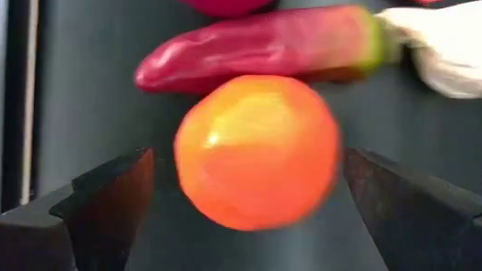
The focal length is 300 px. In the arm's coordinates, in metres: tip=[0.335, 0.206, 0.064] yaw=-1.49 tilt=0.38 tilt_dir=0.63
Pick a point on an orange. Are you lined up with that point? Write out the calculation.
Orange: pixel (256, 152)
Where the gripper would land: (253, 160)
Error right in the image ≈ 0.001 m
Error up in the image ≈ 0.003 m
Image right, in the arm's axes = (cos(yaw), sin(yaw)) = (cos(-1.49), sin(-1.49)) = (0.081, -0.997)
Image up, in the arm's axes = (-sin(yaw), cos(yaw)) = (0.997, 0.081)
Move = error right × image right + error up × image up = 0.001 × (0.081, -0.997) + 0.003 × (0.997, 0.081) = (0.003, -0.001) m
Target = tip + move = (0.335, 0.206) + (0.003, -0.001) = (0.338, 0.205) m
Distance to move = √(0.003² + (-0.001)²) = 0.003 m
Lined up (within 0.02 m)? 0.003 < 0.02, so yes
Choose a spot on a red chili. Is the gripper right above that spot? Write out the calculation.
Red chili: pixel (261, 46)
Where the gripper would land: (253, 160)
Error right in the image ≈ 0.000 m
Error up in the image ≈ 0.048 m
Image right, in the arm's axes = (cos(yaw), sin(yaw)) = (cos(-1.49), sin(-1.49)) = (0.081, -0.997)
Image up, in the arm's axes = (-sin(yaw), cos(yaw)) = (0.997, 0.081)
Move = error right × image right + error up × image up = 0.000 × (0.081, -0.997) + 0.048 × (0.997, 0.081) = (0.048, 0.004) m
Target = tip + move = (0.335, 0.206) + (0.048, 0.004) = (0.383, 0.210) m
Distance to move = √(0.048² + 0.004²) = 0.048 m
Lined up (within 0.02 m)? 0.048 ≥ 0.02, so no
